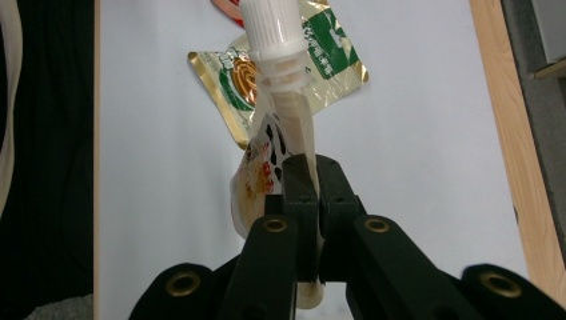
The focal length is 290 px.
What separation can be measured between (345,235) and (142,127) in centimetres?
27.9

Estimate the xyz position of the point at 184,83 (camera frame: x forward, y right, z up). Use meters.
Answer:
(0.317, -0.107, 0.084)

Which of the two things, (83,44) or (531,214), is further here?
(531,214)

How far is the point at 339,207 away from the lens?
0.08 meters

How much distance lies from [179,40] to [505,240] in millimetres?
469

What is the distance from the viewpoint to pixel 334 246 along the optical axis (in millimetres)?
79

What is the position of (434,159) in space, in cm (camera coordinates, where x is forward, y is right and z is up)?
(36.9, 19.4, 0.0)

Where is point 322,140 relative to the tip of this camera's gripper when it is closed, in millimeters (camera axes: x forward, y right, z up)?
(228, 38, 29)

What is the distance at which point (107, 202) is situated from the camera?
0.28m

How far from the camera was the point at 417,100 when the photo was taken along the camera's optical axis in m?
0.38

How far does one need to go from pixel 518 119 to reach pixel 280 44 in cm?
50.2

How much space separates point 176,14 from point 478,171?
0.42 m

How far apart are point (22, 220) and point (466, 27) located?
1.973 ft

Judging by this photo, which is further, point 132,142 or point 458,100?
point 458,100

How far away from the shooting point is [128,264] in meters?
0.27

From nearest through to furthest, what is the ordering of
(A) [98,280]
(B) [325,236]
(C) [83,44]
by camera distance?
(B) [325,236]
(A) [98,280]
(C) [83,44]

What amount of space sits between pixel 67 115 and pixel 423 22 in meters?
0.46

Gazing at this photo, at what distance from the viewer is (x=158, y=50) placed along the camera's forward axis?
317mm

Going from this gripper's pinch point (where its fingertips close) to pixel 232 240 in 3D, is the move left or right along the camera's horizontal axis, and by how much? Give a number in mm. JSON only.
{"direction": "left", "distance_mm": 60}

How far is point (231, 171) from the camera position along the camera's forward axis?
1.019ft

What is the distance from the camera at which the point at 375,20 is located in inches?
15.35

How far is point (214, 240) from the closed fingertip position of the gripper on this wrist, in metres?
0.21

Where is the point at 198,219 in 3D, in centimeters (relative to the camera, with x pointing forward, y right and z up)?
(29.5, -8.6, -6.1)

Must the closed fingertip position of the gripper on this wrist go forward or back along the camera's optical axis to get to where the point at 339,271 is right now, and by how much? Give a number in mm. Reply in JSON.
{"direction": "back", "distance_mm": 32}

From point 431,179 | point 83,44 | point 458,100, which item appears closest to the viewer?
point 83,44

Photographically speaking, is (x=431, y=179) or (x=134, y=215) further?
(x=431, y=179)

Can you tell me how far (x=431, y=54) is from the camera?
15.73 inches
